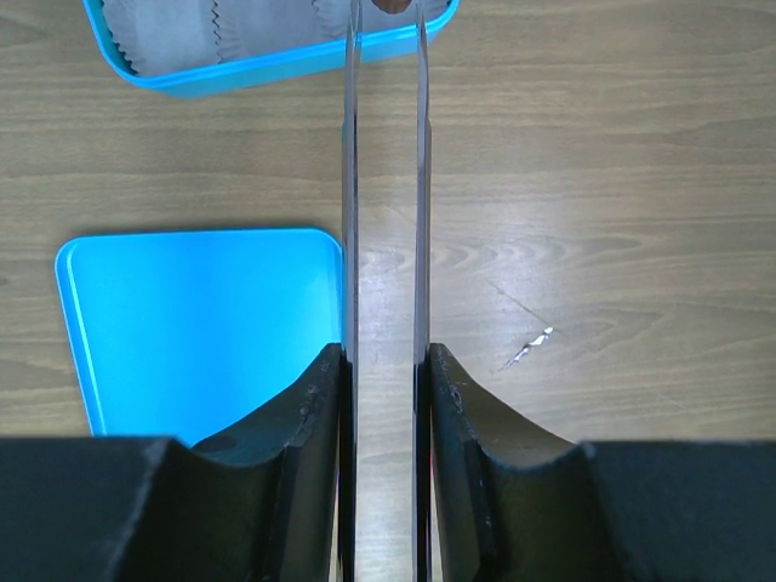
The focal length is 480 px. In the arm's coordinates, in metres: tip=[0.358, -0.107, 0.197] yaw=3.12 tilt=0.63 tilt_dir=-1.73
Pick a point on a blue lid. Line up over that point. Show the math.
Blue lid: pixel (192, 326)
Where the gripper would land: (363, 250)
Gap right in the image ≈ -0.121 m
Gap up in the image ≈ -0.050 m
Image right, in the arm's axes = (cos(yaw), sin(yaw)) = (cos(3.12), sin(3.12)) = (-1.000, 0.022)
Image up, in the arm's axes = (-sin(yaw), cos(yaw)) = (-0.022, -1.000)
Move = gap right × image right + gap up × image up = -0.121 × (-1.000, 0.022) + (-0.050) × (-0.022, -1.000) = (0.122, 0.047) m
Target = tip + move = (0.358, -0.107) + (0.122, 0.047) = (0.480, -0.060) m
Distance to move = √(0.122² + 0.047²) = 0.131 m
Lined up to begin with (within 0.02 m)? 0.131 ≥ 0.02, so no
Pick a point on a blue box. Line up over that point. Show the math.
Blue box: pixel (321, 57)
Where the gripper would land: (363, 250)
Gap right in the image ≈ -0.021 m
Gap up in the image ≈ 0.115 m
Image right, in the arm's axes = (cos(yaw), sin(yaw)) = (cos(3.12), sin(3.12)) = (-1.000, 0.022)
Image up, in the arm's axes = (-sin(yaw), cos(yaw)) = (-0.022, -1.000)
Move = gap right × image right + gap up × image up = -0.021 × (-1.000, 0.022) + 0.115 × (-0.022, -1.000) = (0.018, -0.115) m
Target = tip + move = (0.358, -0.107) + (0.018, -0.115) = (0.376, -0.222) m
Distance to move = √(0.018² + (-0.115)²) = 0.116 m
Lined up to begin with (within 0.02 m)? 0.116 ≥ 0.02, so no
